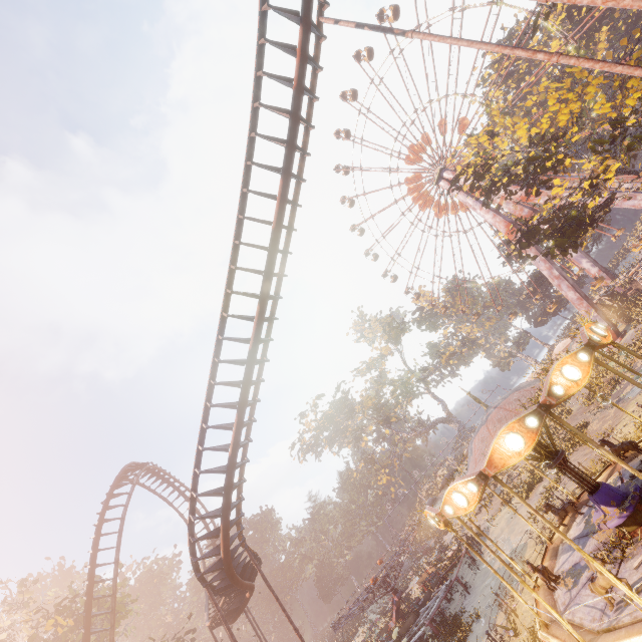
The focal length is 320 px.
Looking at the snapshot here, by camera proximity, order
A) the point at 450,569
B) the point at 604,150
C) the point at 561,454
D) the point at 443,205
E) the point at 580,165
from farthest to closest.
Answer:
1. the point at 580,165
2. the point at 443,205
3. the point at 450,569
4. the point at 604,150
5. the point at 561,454

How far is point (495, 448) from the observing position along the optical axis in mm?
7250

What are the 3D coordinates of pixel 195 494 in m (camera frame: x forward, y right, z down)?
(12.67, -4.97, 6.83)

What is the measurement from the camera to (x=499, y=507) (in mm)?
27109

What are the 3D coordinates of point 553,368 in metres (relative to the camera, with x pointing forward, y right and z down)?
(7.37, 5.33, 1.09)

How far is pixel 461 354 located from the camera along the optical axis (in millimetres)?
60438

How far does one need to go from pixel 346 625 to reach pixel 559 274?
53.6m

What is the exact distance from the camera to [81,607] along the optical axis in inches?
1031

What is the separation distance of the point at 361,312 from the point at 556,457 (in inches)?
2437

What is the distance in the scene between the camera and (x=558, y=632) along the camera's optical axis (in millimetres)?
7961

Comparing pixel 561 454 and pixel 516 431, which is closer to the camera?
pixel 516 431

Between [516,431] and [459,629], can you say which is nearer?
[516,431]

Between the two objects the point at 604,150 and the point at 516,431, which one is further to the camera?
the point at 604,150

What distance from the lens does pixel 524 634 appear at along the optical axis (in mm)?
11945

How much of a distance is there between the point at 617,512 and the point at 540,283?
2012 inches

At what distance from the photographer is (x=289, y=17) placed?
1002 cm

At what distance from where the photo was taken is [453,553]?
2530cm

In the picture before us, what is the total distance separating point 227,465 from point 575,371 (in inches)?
473

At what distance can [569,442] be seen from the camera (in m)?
22.2

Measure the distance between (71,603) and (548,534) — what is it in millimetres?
34509

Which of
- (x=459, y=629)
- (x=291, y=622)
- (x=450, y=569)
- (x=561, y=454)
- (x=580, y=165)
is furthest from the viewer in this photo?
(x=580, y=165)

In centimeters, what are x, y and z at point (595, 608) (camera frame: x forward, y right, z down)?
(765, 654, 685)

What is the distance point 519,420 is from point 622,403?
19.8m
